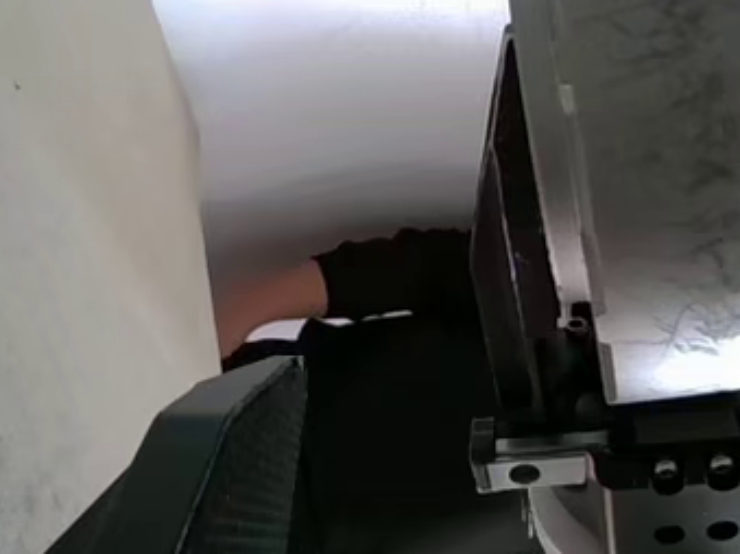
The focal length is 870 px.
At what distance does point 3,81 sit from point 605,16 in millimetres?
304

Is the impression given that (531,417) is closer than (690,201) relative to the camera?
No

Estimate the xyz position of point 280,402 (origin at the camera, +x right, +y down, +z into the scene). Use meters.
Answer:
(-0.010, 0.014, 0.096)

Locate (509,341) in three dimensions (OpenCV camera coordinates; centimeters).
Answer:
(2.5, 1.2, 15.4)

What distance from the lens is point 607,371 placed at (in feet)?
0.387

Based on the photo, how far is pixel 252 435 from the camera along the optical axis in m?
0.084

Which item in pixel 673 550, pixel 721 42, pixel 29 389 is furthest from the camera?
pixel 29 389

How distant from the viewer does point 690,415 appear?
14.0 centimetres

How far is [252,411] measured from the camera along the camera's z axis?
85mm

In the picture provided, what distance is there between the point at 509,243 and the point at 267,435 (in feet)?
0.209

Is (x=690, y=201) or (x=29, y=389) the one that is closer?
(x=690, y=201)

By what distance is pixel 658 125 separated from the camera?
101 mm

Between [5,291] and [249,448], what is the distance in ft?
0.805

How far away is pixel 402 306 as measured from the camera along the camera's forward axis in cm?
95.1

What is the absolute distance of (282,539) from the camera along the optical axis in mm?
96

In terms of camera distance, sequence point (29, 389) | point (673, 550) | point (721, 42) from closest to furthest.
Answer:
point (721, 42)
point (673, 550)
point (29, 389)

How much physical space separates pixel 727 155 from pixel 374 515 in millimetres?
827

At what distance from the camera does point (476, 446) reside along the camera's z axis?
0.512ft

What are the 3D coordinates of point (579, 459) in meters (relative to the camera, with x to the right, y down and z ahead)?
(0.037, 0.032, 0.146)

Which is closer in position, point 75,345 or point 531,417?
point 531,417

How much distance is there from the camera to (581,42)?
0.102 m

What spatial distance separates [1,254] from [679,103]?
262mm

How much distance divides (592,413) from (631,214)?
5.6 centimetres
